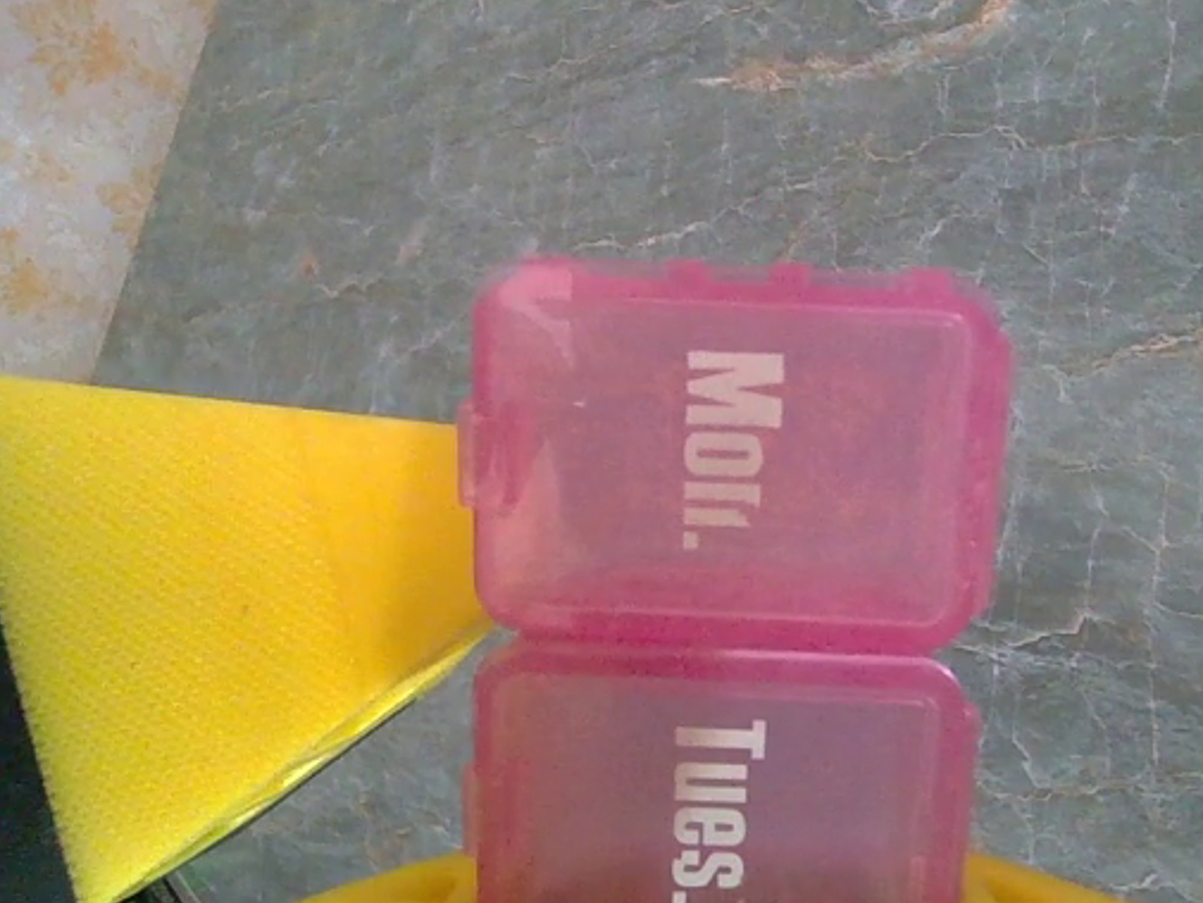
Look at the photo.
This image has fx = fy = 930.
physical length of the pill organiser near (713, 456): 0.041 m.
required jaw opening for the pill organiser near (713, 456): 0.028 m.
